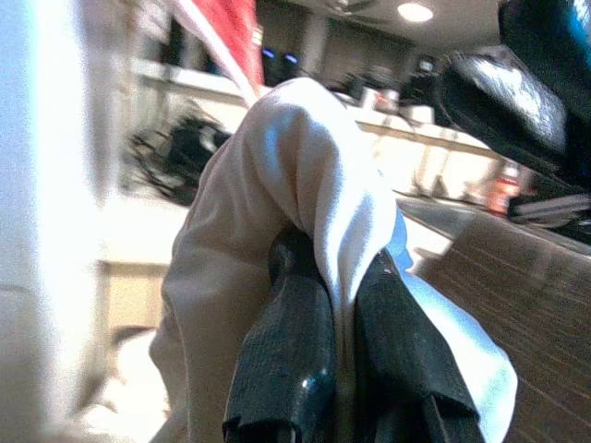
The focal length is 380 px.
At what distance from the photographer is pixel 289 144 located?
8.2 cm

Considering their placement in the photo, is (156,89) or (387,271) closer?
(387,271)

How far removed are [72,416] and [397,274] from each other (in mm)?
328

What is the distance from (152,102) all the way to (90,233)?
542mm

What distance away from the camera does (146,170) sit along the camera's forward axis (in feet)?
2.09

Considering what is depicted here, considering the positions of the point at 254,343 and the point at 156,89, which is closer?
the point at 254,343

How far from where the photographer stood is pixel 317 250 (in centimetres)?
7.4

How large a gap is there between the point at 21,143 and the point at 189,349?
0.19m

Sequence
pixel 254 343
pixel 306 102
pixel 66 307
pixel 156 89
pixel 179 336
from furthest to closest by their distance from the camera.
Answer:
pixel 156 89, pixel 66 307, pixel 179 336, pixel 306 102, pixel 254 343

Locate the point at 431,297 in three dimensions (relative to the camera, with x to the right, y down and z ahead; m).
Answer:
(0.031, 0.017, 0.085)

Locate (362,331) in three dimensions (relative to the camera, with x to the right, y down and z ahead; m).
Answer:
(0.011, 0.018, 0.062)

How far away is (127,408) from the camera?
0.36 metres

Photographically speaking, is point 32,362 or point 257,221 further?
point 32,362

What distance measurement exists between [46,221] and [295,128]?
8.41 inches

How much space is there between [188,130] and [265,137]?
72.4 centimetres

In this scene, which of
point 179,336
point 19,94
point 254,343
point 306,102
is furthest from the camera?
point 19,94

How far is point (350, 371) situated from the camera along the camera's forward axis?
6.4 centimetres

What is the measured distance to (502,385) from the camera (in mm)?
95

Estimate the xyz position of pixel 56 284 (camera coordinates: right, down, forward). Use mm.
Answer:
(-156, 39, 243)

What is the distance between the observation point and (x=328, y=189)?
74mm

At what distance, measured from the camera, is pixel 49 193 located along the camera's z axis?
0.735 ft

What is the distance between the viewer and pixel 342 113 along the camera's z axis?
8.5 centimetres

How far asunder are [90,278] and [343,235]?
1.155 ft
